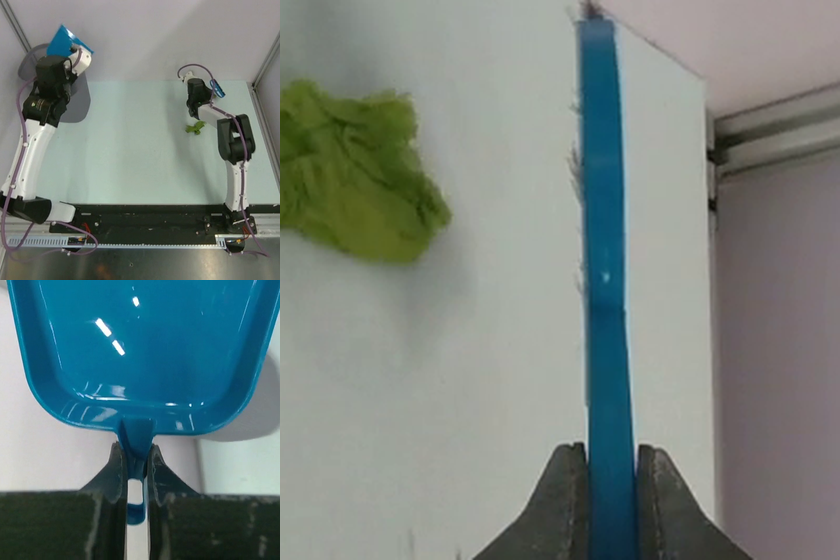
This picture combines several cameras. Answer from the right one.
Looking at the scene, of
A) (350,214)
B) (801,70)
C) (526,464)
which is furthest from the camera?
(801,70)

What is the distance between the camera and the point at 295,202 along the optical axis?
23.9cm

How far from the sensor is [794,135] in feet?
1.53

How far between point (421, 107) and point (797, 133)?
25.2cm

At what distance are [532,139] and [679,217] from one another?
0.11 m

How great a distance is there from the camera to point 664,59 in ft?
1.38

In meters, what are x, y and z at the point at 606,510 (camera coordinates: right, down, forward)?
(0.006, 0.031, 0.107)

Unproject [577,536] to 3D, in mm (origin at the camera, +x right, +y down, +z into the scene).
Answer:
(2, 31, 97)

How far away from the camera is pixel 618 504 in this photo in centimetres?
10.8

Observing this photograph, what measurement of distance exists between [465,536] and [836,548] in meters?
0.24

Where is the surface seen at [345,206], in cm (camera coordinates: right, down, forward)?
(-6.2, -2.1, 25.0)

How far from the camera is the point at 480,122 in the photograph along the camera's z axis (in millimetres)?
313

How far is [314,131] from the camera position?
242mm

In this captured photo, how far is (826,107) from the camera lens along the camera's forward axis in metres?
0.45

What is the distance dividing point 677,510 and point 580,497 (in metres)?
0.01

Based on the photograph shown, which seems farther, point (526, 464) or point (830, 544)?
point (830, 544)

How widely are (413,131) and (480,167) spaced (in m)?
0.04

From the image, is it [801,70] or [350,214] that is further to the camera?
[801,70]

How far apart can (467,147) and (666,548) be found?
0.23m

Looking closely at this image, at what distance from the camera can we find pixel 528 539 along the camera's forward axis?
0.10 meters

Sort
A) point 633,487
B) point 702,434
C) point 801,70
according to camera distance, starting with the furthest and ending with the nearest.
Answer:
point 801,70
point 702,434
point 633,487

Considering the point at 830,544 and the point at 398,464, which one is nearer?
the point at 398,464

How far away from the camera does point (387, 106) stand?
0.27 metres
